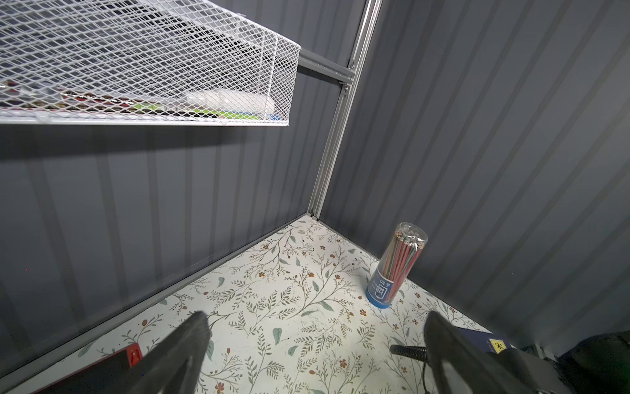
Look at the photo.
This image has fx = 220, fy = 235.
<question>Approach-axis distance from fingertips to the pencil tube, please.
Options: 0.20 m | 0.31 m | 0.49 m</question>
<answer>0.31 m</answer>
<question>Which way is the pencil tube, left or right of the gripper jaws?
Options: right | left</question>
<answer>right</answer>
